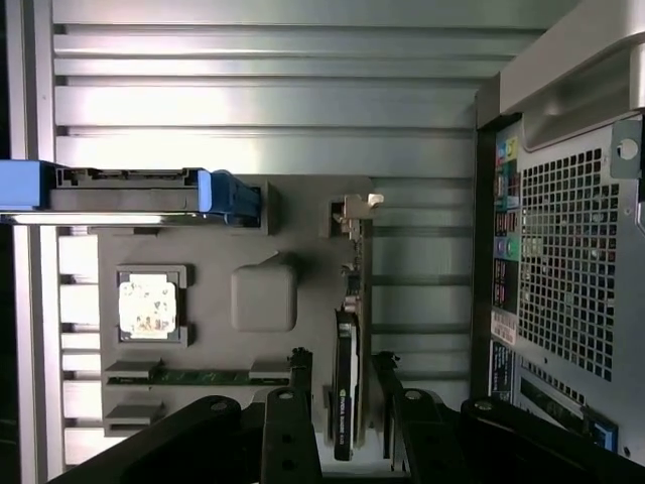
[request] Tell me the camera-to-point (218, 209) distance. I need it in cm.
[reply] 16.1 cm
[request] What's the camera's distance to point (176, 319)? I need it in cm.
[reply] 30.1 cm
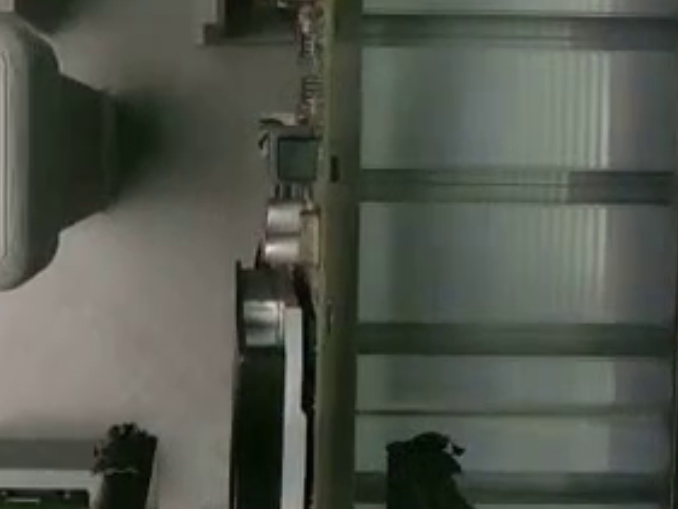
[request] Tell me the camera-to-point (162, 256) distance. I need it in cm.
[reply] 23.8 cm
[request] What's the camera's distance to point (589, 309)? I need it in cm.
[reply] 25.4 cm
